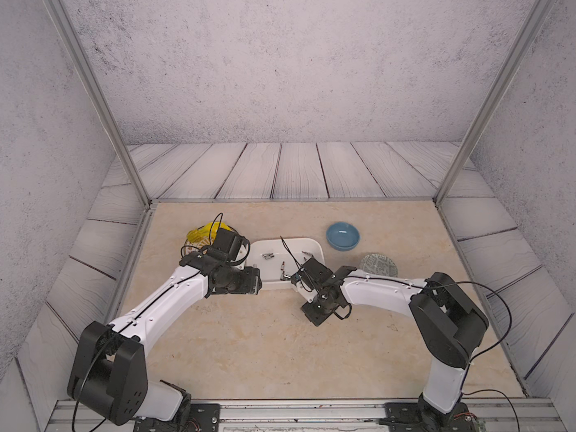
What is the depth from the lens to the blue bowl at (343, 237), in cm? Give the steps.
Physical span ≈ 11.5 cm
Opposite edges: (326, 237), (360, 237)
Apparent span = 360 - 326 = 34 px
Focal length ≈ 310 px
Depth = focal length × physical span / apparent span = 310 × 11.5 / 34 = 104.9 cm
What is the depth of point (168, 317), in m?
0.50
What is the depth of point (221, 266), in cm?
62.1
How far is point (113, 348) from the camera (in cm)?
46.1
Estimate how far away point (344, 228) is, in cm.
108.2
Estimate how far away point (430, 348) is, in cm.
51.3
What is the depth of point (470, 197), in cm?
108.7
